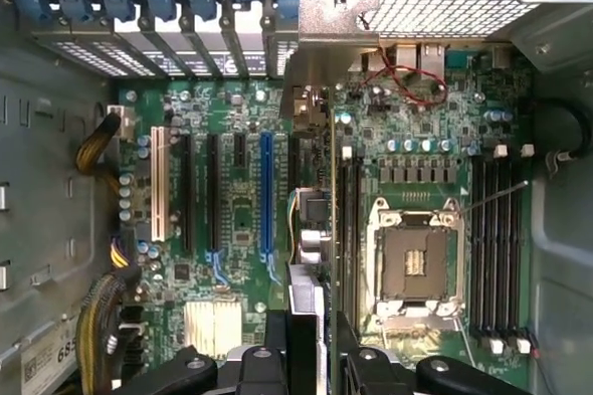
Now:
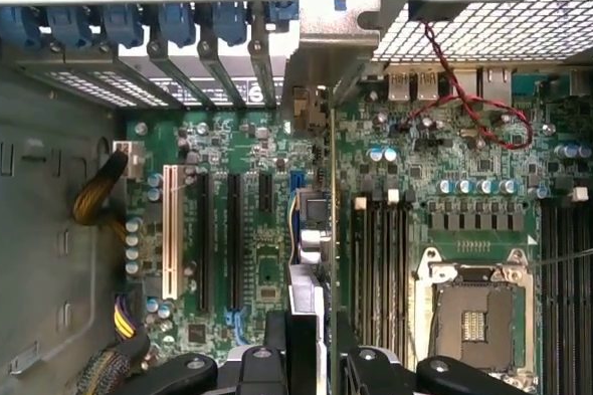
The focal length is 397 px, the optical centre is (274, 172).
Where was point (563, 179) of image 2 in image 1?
[490, 139]
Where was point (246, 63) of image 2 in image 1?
[220, 38]
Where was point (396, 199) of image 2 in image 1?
[349, 155]
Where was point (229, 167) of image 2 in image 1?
[208, 129]
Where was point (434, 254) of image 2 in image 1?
[383, 203]
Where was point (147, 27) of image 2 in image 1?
[138, 5]
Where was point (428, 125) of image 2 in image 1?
[377, 92]
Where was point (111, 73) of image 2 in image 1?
[107, 44]
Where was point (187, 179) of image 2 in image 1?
[172, 139]
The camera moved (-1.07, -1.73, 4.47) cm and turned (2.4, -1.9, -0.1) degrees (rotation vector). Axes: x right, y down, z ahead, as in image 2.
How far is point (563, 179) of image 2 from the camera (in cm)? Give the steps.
Same point in image 1: (490, 139)
Lens distortion: small
With the camera's turn undone = (490, 139) rotated by (-2.4, 1.9, 0.1) degrees = (507, 156)
Shift in x = 507 - 563 = -56 px
Pixels from centre = 507 - 274 = 233 px
Depth = (focal length * move right - pixels from centre * move ahead) / shift = (397 * (-1.07) - 233 * 4.47) / (-56) = (-424.79 - 1041.51) / (-56) = -1466.3 / (-56) = 26.2 cm
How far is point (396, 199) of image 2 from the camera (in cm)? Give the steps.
Same point in image 1: (349, 155)
Lens distortion: small
With the camera's turn undone = (349, 155) rotated by (-2.4, 1.9, 0.1) degrees = (363, 172)
Shift in x = 363 - 396 = -33 px
Pixels from centre = 363 - 274 = 89 px
Depth = (focal length * move right - pixels from centre * move ahead) / shift = (397 * (-1.07) - 89 * 4.47) / (-33) = (-424.79 - 397.83) / (-33) = -822.62 / (-33) = 24.9 cm
